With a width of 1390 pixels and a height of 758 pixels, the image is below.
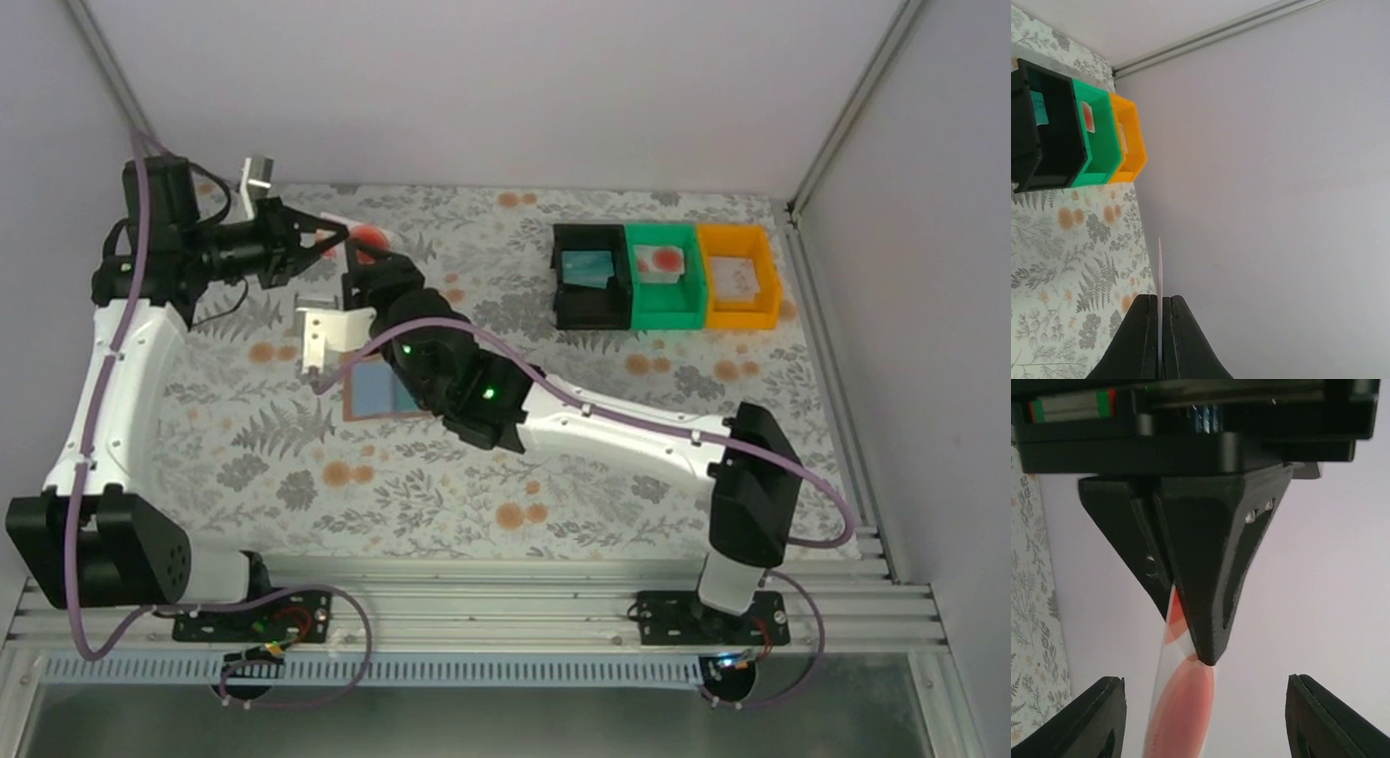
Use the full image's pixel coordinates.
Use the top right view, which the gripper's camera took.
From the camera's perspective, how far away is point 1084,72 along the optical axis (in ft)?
2.424

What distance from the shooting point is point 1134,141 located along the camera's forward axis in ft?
2.550

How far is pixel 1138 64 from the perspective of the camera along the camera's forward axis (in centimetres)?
90.9

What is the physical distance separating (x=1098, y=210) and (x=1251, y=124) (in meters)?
0.428

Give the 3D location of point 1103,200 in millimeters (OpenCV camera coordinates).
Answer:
(-210, 23, 712)

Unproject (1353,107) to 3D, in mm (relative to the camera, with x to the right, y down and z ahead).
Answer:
(334, -181, 806)

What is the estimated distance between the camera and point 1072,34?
705 mm

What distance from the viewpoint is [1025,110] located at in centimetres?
43.8

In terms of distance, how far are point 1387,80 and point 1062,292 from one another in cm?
78.3

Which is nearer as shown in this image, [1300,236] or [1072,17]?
[1072,17]

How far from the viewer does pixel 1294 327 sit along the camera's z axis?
2.822 feet

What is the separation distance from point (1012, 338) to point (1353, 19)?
0.897m

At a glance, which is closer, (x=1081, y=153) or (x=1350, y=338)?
(x=1081, y=153)

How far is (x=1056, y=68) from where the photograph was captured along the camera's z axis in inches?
25.23

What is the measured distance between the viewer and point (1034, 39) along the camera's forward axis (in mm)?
594

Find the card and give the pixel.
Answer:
(1159, 264)

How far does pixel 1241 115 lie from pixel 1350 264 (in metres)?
0.428

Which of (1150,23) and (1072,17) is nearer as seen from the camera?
(1072,17)
